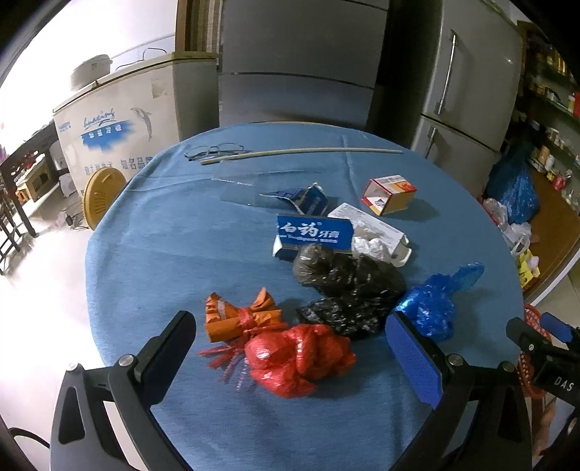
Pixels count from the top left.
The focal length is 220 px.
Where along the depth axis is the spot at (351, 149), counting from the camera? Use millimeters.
The estimated depth of the spot at (351, 149) from the camera is 512 mm.
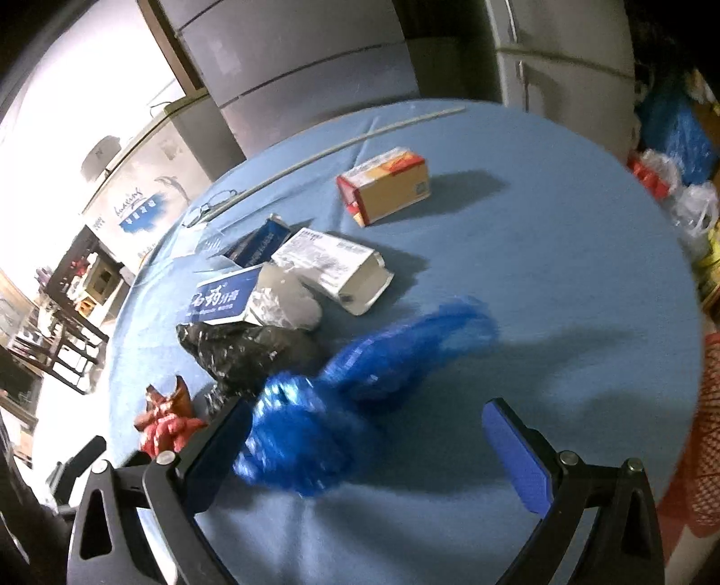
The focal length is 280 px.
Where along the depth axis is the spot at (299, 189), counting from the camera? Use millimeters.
The estimated depth of the spot at (299, 189) from the camera is 347 mm.
